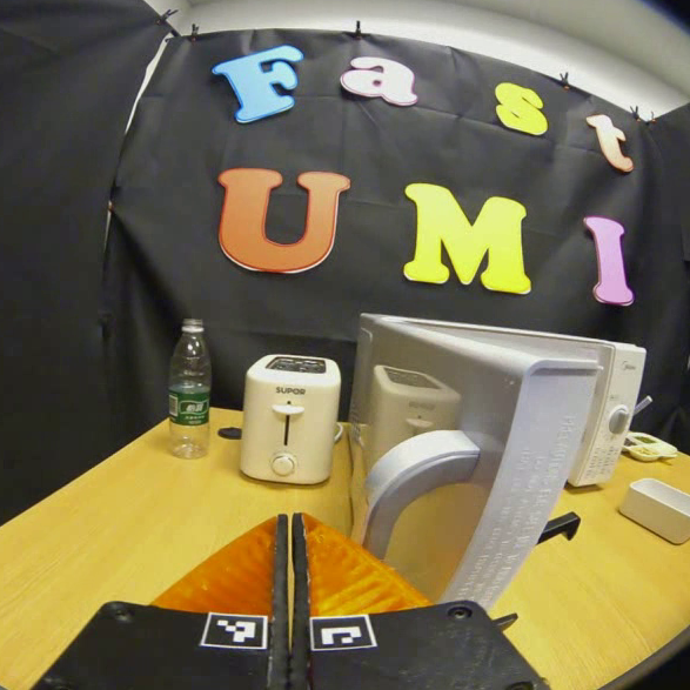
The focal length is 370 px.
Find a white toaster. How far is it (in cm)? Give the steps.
Pixel: (290, 395)
Edge pixels: (244, 415), (336, 423)
Size in pixels = sqrt((336 - 244)**2 + (423 - 415)**2) = 92 px
Physical size ~ 11.0 cm
Depth = focal length * physical size / size in pixels = 370 * 11.0 / 92 = 44.2 cm
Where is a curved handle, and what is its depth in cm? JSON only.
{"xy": [453, 454], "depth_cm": 12.2}
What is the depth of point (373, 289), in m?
0.81
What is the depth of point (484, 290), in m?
0.81
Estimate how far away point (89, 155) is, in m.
0.63
